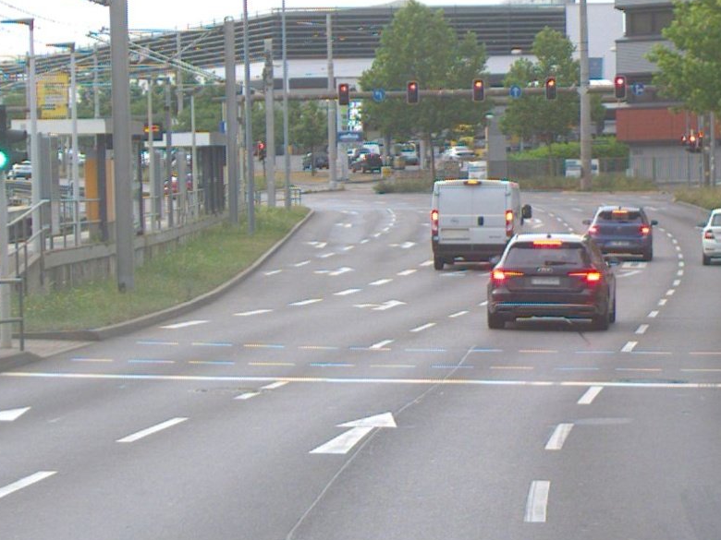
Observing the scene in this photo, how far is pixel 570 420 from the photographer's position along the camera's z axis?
91.0 ft

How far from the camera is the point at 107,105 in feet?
205

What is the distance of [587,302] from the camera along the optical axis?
45.9 metres

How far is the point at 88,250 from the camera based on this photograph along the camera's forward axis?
58.4 m

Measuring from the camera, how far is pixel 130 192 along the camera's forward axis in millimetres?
67480

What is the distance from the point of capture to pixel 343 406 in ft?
95.6
